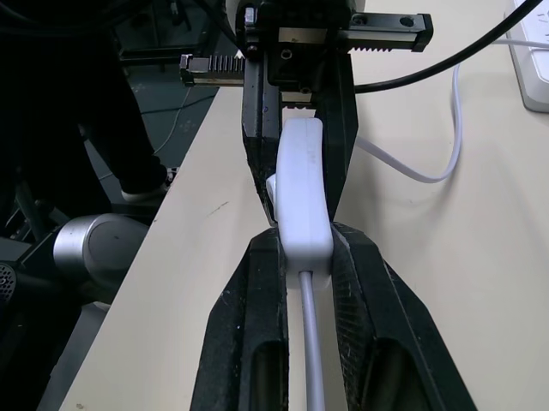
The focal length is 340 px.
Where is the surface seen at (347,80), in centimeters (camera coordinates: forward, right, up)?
(13.7, 3.2, 5.0)

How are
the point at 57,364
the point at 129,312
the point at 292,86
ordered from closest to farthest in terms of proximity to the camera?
the point at 292,86
the point at 129,312
the point at 57,364

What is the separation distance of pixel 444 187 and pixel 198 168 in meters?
0.177

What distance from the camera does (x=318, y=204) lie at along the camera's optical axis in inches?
3.58

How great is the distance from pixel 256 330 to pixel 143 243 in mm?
177

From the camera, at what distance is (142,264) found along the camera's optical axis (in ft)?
0.689

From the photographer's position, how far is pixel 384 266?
0.073 meters

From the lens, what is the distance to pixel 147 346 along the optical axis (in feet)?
0.589

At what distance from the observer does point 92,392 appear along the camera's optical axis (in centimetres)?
16.7

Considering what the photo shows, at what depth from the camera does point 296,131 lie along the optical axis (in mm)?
107

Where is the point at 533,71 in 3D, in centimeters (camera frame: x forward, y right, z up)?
(27.0, 21.2, 10.8)

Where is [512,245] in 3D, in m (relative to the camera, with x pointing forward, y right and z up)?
(0.201, 0.145, -0.024)

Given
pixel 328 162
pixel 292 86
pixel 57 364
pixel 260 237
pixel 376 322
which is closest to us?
pixel 376 322

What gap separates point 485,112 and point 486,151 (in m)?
0.048

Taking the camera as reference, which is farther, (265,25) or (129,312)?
(129,312)

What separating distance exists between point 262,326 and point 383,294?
0.025 metres

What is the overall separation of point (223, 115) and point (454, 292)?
0.223m

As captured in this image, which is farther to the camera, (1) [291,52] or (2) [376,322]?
(1) [291,52]

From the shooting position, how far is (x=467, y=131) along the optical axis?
0.263 metres

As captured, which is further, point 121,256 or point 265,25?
point 121,256

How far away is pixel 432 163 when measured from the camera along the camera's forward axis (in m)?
0.245

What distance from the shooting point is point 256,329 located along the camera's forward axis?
0.200 ft
